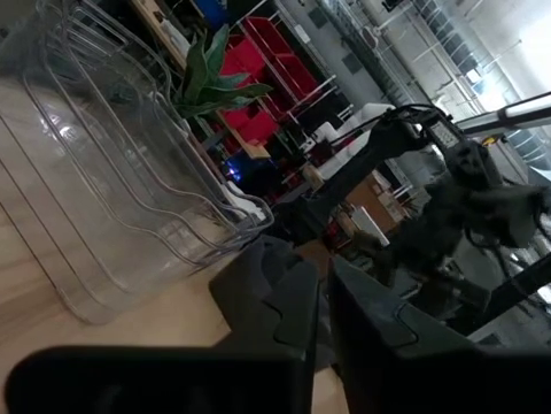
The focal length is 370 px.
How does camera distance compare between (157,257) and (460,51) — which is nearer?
(157,257)

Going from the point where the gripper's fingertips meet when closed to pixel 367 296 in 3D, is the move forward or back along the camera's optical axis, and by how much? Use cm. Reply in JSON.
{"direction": "back", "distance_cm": 3.2}

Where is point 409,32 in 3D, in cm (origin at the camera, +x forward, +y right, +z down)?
(387.2, 142.0, -184.4)

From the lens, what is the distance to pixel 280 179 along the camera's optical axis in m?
3.063

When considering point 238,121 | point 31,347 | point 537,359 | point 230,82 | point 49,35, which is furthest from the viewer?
point 238,121

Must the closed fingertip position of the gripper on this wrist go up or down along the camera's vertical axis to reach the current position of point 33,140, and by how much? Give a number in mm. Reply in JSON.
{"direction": "up", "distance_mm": 80}

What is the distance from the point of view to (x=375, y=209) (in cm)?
267.1

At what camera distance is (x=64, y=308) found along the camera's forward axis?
327 mm

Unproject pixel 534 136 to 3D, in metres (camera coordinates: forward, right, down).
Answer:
(3.012, 2.180, -0.595)

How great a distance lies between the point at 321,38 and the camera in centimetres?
437.2

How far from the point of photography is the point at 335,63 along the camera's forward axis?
14.265ft

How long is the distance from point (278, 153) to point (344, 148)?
93.0 centimetres

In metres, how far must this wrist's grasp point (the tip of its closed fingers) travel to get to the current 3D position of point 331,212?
0.666

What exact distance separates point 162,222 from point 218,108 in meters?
0.404

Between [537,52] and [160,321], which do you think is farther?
[537,52]

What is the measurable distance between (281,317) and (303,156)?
285.9cm

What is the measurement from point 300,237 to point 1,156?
0.495 m

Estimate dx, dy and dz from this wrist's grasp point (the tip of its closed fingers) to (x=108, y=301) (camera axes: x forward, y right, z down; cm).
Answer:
(24.5, -17.2, 6.9)

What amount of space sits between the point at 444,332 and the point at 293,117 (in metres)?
3.542

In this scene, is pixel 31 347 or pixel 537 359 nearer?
pixel 537 359

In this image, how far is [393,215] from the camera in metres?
2.661

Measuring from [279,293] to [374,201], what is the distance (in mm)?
2690

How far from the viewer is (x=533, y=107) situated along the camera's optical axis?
6.814ft

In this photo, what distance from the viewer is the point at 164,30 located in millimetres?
2336

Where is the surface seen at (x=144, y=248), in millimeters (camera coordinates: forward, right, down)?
(334, -116, 37)

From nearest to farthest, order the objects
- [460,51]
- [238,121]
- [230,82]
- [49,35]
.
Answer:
[49,35] → [230,82] → [238,121] → [460,51]

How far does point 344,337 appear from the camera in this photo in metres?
0.084
